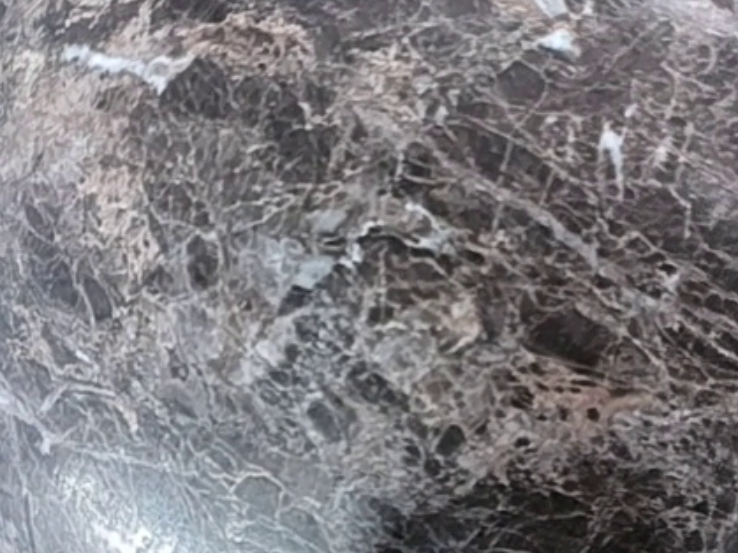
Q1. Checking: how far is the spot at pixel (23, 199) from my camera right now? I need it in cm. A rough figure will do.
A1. Estimated at 14cm.

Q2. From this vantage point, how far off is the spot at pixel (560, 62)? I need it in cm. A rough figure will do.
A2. That's 10cm.

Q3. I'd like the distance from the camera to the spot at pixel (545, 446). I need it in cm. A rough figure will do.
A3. Close to 9cm.

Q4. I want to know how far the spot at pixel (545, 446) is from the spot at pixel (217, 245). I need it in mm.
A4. ~71mm

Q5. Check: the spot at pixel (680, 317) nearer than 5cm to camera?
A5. no

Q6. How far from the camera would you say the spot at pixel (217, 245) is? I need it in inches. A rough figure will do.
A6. That's 5in.

